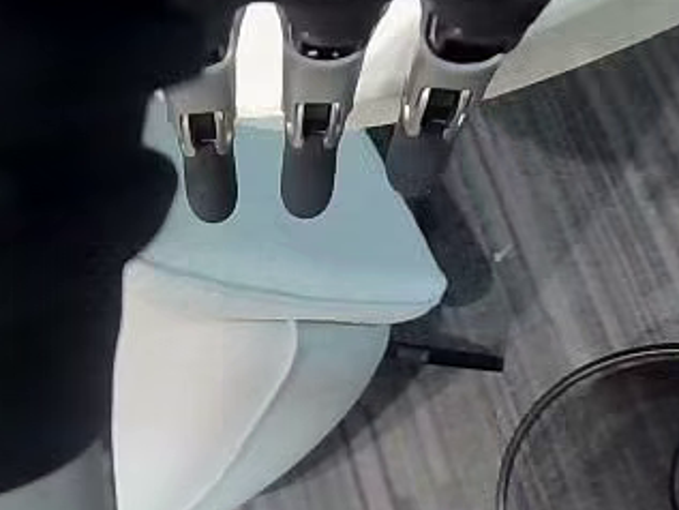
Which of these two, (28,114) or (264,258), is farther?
(264,258)

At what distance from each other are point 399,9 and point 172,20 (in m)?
0.093

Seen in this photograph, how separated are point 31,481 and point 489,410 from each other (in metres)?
0.757

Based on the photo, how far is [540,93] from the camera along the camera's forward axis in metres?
0.784

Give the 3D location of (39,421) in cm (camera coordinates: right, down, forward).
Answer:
(-2.8, 1.5, 5.6)

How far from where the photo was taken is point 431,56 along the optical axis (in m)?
0.116

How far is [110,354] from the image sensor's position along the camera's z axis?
0.205 feet

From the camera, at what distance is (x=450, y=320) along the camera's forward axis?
2.684 feet

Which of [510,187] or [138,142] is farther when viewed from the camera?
[510,187]

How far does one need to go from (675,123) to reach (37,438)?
2.392ft

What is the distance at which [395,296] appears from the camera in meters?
0.655

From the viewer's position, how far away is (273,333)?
55.2 cm

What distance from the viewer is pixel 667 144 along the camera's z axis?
696mm

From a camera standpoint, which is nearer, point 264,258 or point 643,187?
point 264,258

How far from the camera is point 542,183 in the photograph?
766 mm

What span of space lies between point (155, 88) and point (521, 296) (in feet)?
2.429

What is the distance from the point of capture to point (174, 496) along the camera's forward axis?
61.6cm

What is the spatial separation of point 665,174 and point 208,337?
453 mm

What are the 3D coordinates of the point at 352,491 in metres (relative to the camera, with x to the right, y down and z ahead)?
(0.020, 0.324, 0.876)

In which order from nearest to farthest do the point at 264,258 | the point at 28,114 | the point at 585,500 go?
the point at 28,114 < the point at 264,258 < the point at 585,500

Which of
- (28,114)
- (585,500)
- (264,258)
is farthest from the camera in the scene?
(585,500)

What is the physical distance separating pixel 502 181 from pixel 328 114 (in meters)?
0.687

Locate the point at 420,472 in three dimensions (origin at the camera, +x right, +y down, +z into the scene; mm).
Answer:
(102, 271, 816)
